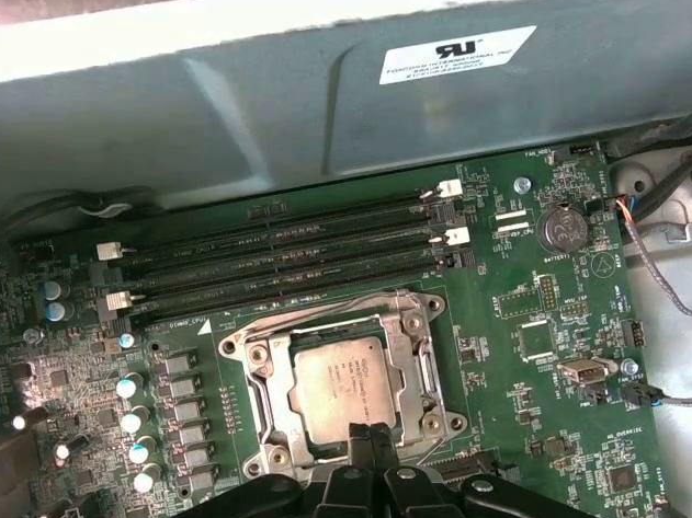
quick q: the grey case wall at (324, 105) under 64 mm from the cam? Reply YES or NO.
NO
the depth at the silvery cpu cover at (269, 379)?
Somewhere near 187 mm.
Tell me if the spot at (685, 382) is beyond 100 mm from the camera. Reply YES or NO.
YES
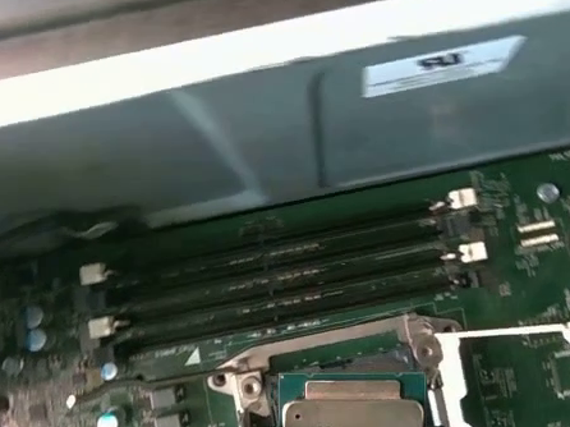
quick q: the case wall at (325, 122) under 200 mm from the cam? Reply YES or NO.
YES
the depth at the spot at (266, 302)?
Somewhere near 202 mm.
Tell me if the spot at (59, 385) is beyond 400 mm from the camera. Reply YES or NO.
NO
